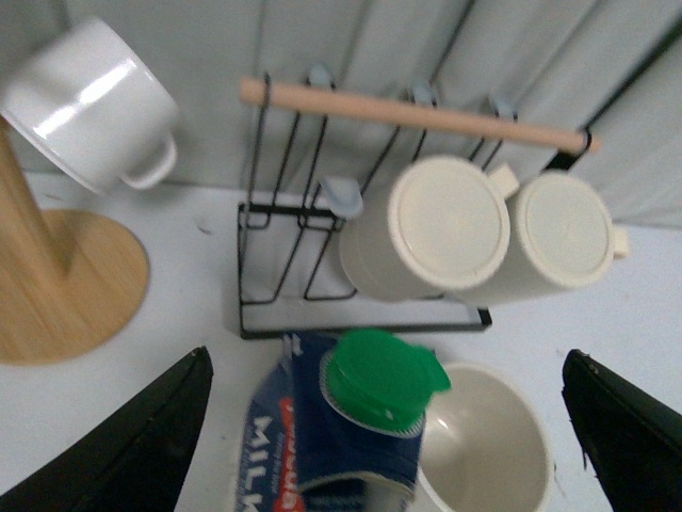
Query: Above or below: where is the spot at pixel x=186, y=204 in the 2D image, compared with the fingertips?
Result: The spot at pixel x=186, y=204 appears above the fingertips in the 2D image.
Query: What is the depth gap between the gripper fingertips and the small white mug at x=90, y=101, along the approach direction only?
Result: Close to 0.143 metres.
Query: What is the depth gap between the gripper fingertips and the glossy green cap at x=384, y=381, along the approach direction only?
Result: Close to 0.006 metres.
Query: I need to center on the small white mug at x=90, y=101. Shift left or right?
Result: Going by the photo, left.
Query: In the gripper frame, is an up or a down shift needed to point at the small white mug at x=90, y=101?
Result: It's up in the gripper's frame.
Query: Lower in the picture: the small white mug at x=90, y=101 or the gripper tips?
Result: In the picture, the gripper tips appear lower than the small white mug at x=90, y=101.
